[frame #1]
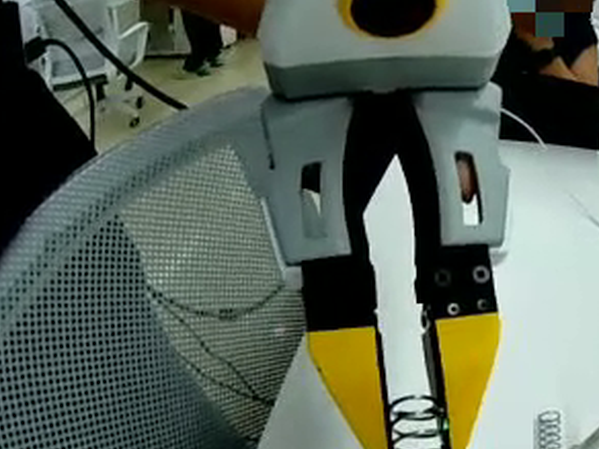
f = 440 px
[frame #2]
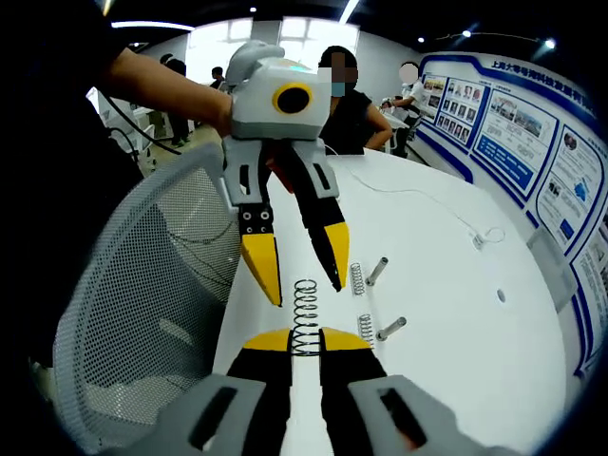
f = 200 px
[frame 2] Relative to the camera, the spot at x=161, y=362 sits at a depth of 16.0 centimetres.
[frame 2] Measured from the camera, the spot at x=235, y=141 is 13.8 centimetres away.
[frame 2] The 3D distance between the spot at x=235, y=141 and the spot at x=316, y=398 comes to 27.3 centimetres.
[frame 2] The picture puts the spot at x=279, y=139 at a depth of 15.1 centimetres.
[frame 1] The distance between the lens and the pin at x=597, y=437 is 18.6 centimetres.
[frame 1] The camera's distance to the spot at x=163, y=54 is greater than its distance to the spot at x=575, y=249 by 307.8 centimetres.
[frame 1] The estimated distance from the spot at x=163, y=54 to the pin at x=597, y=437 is 392.5 centimetres.
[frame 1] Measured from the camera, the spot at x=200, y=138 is 27.6 centimetres away.
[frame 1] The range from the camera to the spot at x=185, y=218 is 27.7 centimetres.
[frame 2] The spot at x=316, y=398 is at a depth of 17.4 centimetres.
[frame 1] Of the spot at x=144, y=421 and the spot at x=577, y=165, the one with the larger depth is the spot at x=577, y=165.
